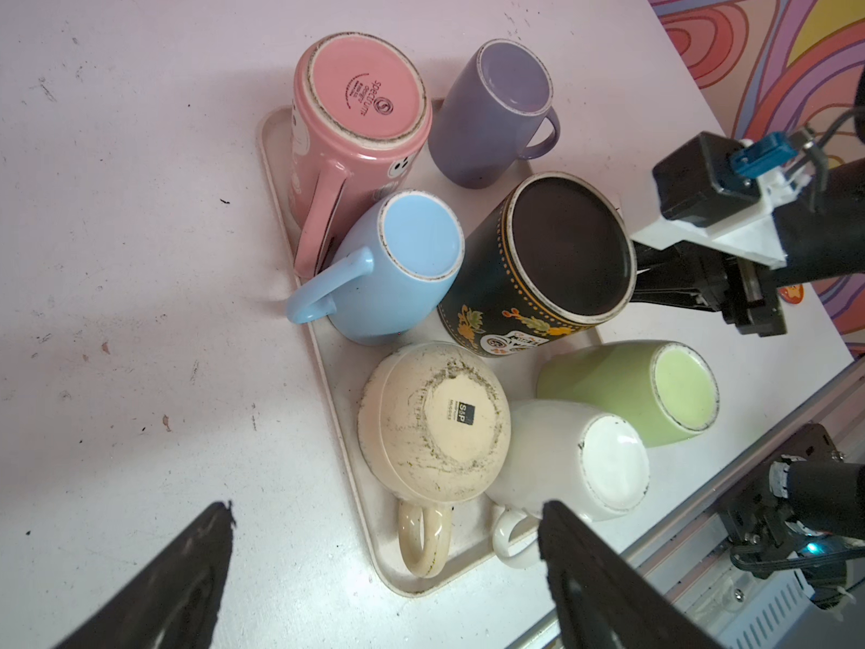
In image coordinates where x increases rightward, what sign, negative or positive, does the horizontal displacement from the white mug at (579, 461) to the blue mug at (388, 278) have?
Negative

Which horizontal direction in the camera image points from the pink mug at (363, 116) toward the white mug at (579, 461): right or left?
Right

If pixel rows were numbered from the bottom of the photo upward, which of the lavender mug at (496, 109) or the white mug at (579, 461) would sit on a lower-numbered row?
The white mug

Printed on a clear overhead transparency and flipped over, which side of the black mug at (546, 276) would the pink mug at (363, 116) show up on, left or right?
Right

